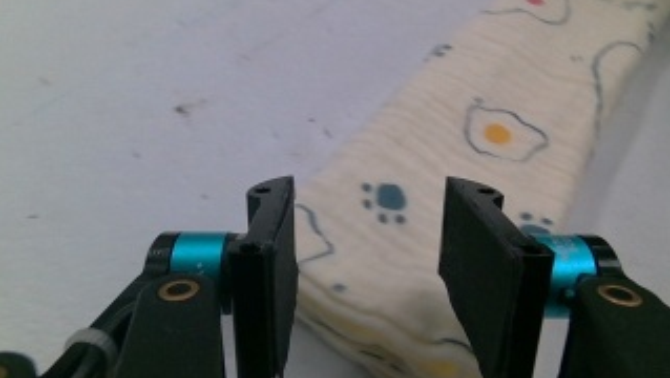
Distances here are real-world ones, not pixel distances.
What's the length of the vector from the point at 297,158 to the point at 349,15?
Roughly 10.2 cm.
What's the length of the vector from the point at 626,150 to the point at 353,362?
Roughly 15.6 cm.
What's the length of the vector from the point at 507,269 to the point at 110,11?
Roughly 21.9 cm.
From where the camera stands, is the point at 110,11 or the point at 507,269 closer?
The point at 507,269.
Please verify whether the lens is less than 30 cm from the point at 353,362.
Yes.
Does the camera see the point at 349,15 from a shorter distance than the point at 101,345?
No.
